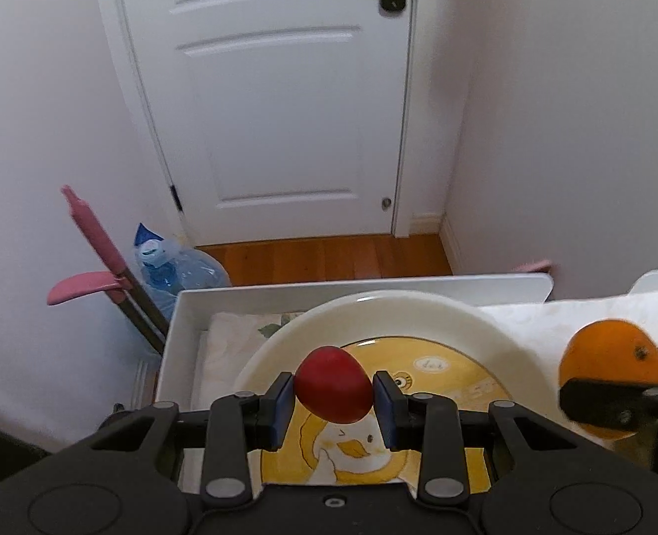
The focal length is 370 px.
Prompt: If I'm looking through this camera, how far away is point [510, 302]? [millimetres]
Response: around 255 millimeters

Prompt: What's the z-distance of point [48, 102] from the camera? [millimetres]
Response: around 562 millimeters

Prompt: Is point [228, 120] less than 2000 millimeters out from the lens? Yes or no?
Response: yes

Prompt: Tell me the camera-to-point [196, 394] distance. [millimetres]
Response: around 213 millimeters

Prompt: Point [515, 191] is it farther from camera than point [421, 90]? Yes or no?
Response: no

